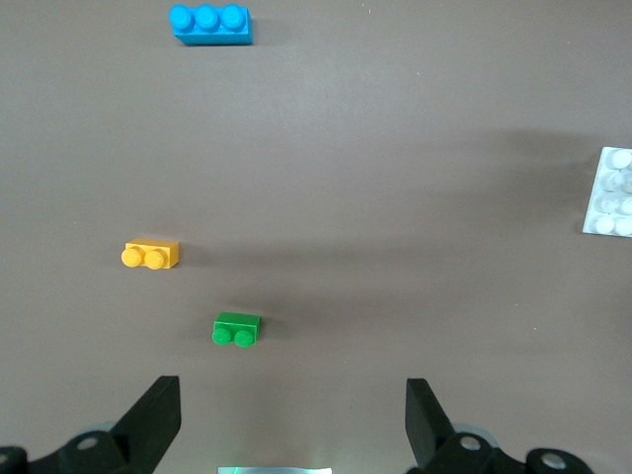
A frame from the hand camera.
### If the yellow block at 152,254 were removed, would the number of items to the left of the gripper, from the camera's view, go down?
Yes

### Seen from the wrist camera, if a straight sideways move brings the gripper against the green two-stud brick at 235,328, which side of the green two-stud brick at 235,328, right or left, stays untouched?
Left

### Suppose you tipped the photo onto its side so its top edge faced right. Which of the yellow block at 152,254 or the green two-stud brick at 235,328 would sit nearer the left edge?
The green two-stud brick

